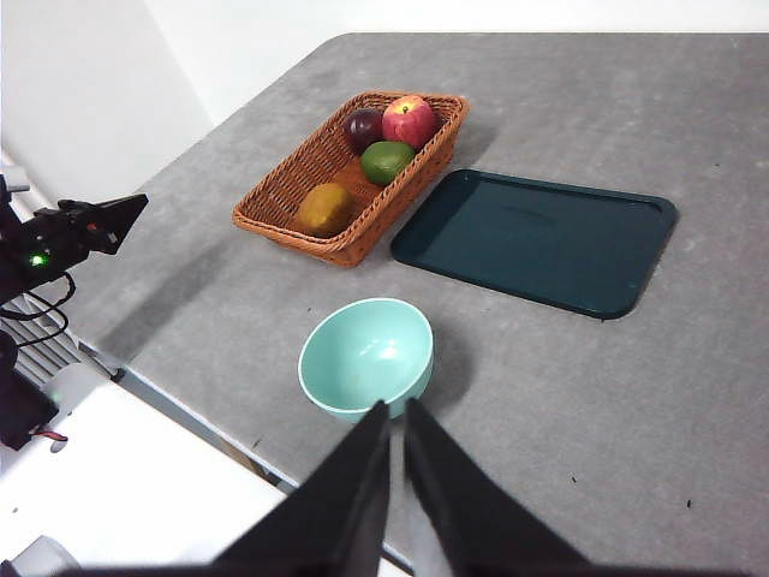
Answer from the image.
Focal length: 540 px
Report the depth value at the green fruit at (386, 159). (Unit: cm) 65.0
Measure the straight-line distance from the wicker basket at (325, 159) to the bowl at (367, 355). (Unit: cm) 33.7
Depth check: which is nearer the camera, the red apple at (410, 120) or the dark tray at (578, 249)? dark tray
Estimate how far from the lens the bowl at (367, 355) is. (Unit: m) 0.497
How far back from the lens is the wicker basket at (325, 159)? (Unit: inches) 28.7
